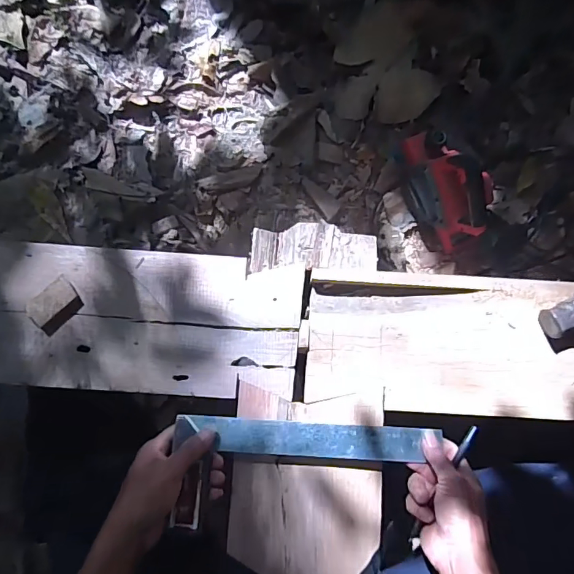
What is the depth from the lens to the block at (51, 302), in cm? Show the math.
Opposite edges: (34, 324), (75, 287)
Real size across the line of sight ~ 6.6 cm
Size in the image = sqrt((75 - 34)**2 + (324 - 287)**2) = 55 px
Focal length ~ 440 px
Distance = focal length * real size / size in the image = 440 * 6.6 / 55 = 52.8 cm
